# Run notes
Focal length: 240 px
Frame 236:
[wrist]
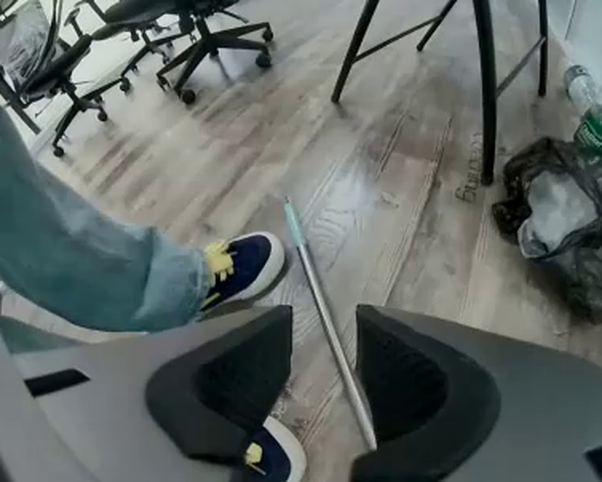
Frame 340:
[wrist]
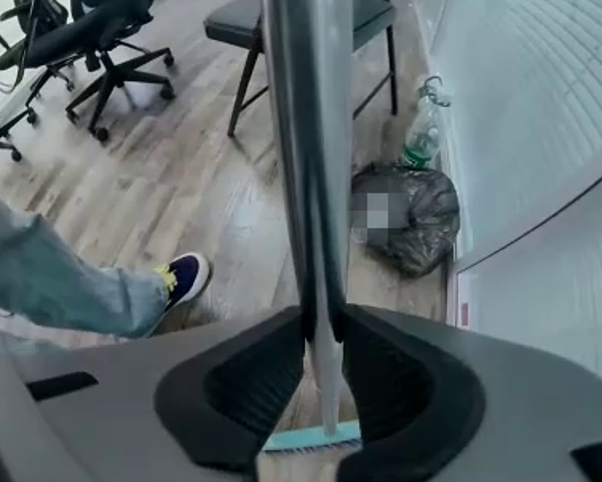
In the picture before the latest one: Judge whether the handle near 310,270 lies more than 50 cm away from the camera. no
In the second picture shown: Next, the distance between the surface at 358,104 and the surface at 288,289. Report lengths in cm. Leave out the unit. 74.1
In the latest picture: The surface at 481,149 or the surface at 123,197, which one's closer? surface at 481,149
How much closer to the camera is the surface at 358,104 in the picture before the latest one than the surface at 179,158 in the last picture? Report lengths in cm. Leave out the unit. 21.8
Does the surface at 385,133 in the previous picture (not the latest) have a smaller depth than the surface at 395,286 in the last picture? yes
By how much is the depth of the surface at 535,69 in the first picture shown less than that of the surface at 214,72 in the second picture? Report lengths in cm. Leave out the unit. 54.4
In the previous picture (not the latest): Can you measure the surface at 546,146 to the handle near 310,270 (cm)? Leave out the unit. 47.4
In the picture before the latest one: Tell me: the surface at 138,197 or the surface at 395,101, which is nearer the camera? surface at 395,101
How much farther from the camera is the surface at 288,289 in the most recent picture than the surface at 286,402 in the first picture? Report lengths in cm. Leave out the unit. 26.9
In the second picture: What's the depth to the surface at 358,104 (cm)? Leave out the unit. 83.7
